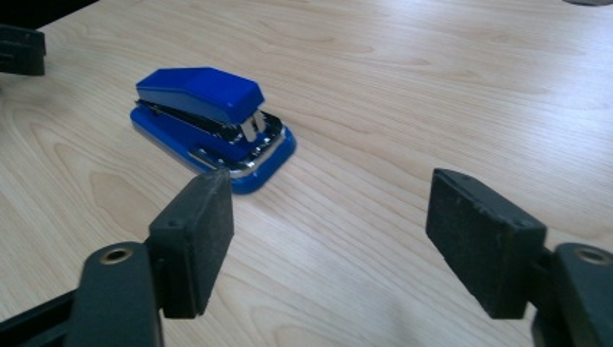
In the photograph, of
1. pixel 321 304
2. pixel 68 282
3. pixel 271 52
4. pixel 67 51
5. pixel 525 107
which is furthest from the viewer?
pixel 67 51

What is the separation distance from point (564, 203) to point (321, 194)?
0.13 m

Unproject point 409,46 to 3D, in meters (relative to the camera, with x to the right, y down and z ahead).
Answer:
(0.090, -0.110, 0.272)

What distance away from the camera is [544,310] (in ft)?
0.21

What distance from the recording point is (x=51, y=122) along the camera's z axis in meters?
0.27

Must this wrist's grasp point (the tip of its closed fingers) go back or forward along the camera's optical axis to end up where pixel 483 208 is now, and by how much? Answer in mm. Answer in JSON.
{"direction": "back", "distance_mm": 36}

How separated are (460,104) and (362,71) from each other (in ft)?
0.27

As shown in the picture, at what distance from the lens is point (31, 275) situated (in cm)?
17.6

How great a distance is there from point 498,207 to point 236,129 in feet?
0.48

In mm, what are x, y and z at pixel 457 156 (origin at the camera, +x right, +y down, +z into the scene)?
(91, -10, 188)

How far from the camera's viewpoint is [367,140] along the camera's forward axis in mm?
207

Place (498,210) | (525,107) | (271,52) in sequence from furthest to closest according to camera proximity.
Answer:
(271,52), (525,107), (498,210)

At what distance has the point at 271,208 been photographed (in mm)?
182

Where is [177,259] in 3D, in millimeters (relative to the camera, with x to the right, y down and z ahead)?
(-28, 19, 68)

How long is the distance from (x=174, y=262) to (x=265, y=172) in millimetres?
125

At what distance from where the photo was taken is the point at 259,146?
19.1 centimetres

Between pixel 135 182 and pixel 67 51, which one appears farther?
pixel 67 51

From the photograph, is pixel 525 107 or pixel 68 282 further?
pixel 525 107

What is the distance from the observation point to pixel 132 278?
0.191 ft

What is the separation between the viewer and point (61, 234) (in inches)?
7.52

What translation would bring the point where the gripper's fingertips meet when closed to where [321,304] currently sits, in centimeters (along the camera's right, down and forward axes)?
(-0.2, 5.4, 3.2)

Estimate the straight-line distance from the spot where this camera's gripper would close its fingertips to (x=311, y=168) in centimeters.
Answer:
8.6

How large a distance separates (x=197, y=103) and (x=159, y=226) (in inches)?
4.89

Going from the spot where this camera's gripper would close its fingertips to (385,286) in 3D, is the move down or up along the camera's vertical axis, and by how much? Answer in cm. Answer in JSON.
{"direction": "down", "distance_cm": 4.6}

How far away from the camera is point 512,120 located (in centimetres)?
20.2

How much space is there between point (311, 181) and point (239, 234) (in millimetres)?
53

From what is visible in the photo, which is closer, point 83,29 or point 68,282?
point 68,282
